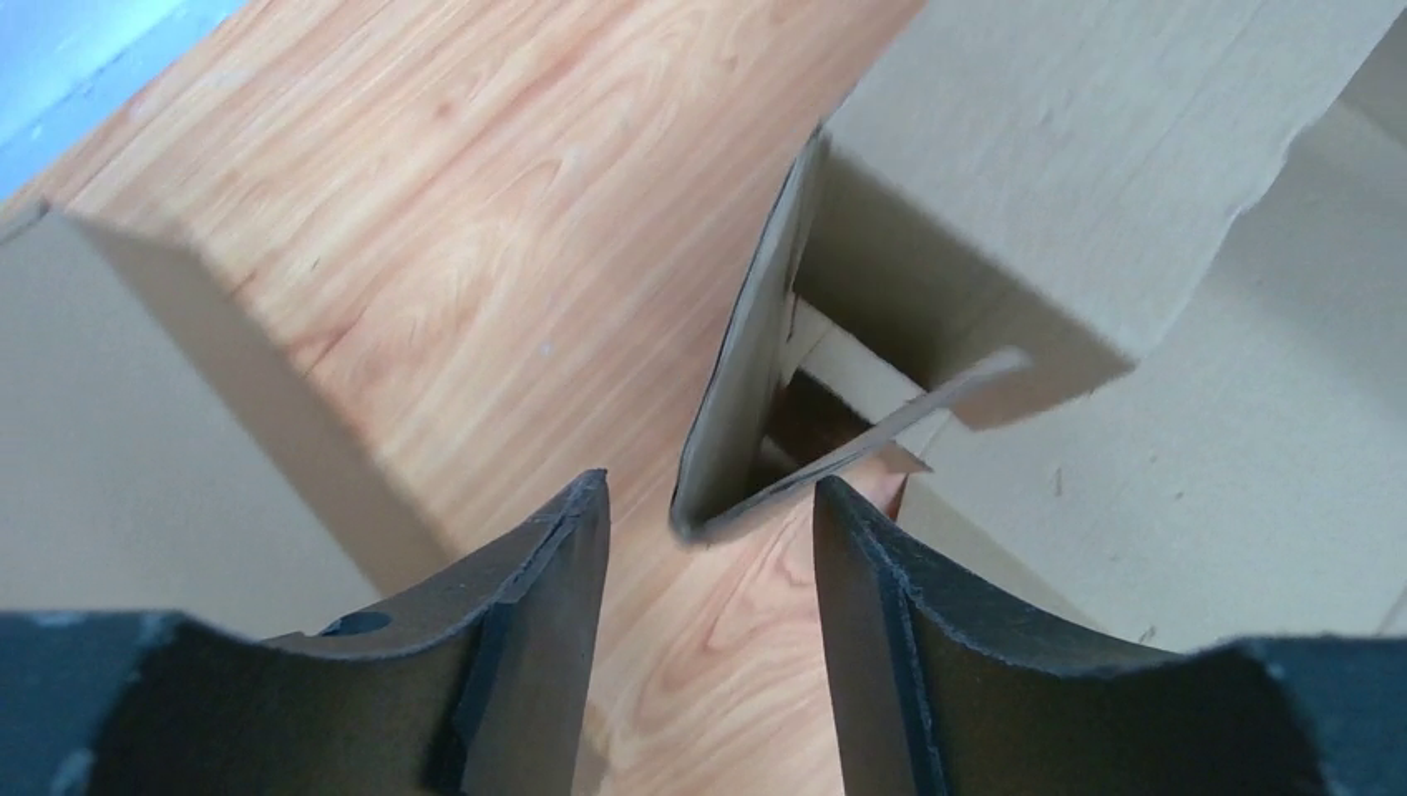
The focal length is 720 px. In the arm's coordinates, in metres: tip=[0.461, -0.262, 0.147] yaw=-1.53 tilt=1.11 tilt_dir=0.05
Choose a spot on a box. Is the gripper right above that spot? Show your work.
Box: at (198, 496)
Going straight down, the gripper lands at: (712, 523)
Gap right in the picture ≈ -0.153 m
Gap up in the picture ≈ 0.001 m
Picture right, in the arm's axes = (cos(yaw), sin(yaw)) = (cos(-1.53), sin(-1.53)) = (0.041, -0.999)
Picture up, in the arm's axes = (-sin(yaw), cos(yaw)) = (0.999, 0.041)
Move = gap right * picture right + gap up * picture up = -0.153 * (0.041, -0.999) + 0.001 * (0.999, 0.041) = (-0.005, 0.153) m
Target = tip + move = (0.461, -0.262) + (-0.005, 0.153) = (0.456, -0.109) m
Distance to move = sqrt((-0.005)^2 + 0.153^2) = 0.153 m
Lined up (within 0.02 m)? 0.153 >= 0.02, so no
